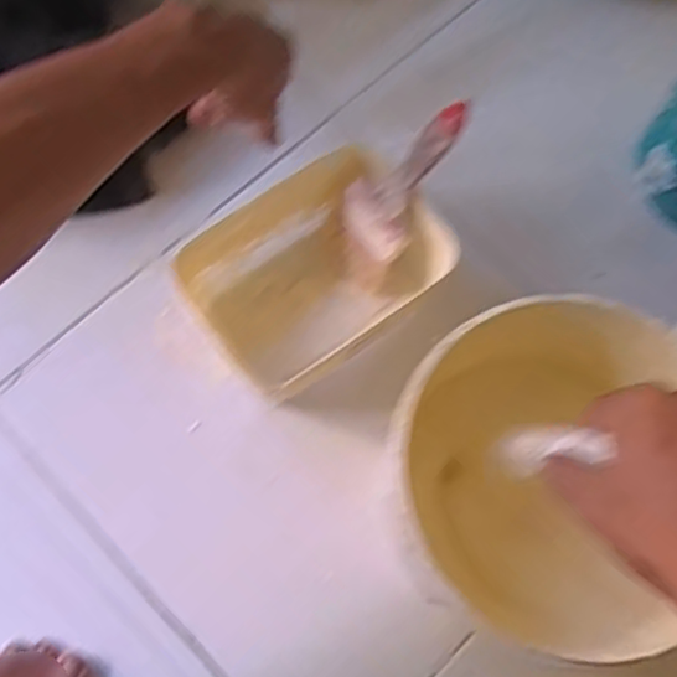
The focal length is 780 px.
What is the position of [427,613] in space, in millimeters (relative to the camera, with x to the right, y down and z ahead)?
(68, 211, 592)

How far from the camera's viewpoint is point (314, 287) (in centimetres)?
66.5

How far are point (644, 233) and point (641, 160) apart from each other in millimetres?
66

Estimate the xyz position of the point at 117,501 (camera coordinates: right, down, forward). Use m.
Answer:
(-0.177, 0.130, 0.614)

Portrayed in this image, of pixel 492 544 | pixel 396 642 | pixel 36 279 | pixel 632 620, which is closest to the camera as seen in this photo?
pixel 632 620

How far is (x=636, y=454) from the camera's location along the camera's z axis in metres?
0.33

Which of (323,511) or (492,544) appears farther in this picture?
(323,511)

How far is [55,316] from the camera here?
646mm

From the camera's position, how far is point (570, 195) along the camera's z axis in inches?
28.49

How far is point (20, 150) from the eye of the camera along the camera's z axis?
0.32 meters

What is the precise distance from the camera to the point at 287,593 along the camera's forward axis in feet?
1.98

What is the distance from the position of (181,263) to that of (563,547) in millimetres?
346

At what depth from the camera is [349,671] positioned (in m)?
0.58

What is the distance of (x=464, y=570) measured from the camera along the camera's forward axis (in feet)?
1.73

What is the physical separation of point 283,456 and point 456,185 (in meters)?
0.28

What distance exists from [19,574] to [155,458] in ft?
0.44

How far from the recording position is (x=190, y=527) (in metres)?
0.61

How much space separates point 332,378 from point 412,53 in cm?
33.2

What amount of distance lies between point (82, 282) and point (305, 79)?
28.4cm

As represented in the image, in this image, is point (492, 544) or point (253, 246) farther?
point (253, 246)

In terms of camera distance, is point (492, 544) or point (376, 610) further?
point (376, 610)

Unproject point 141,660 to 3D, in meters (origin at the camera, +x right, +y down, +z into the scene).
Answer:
(-0.149, 0.244, 0.579)

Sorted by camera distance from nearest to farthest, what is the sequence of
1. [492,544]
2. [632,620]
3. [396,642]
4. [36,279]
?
[632,620]
[492,544]
[396,642]
[36,279]
